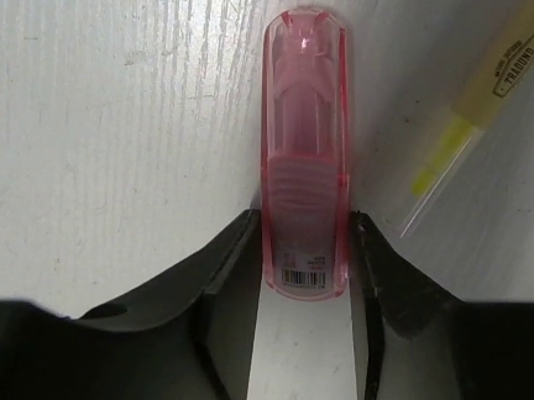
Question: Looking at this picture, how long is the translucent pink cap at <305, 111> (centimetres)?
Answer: 8.4 cm.

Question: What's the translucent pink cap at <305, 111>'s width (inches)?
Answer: 0.9 in.

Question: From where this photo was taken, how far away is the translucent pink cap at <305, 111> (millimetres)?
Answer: 124 mm.

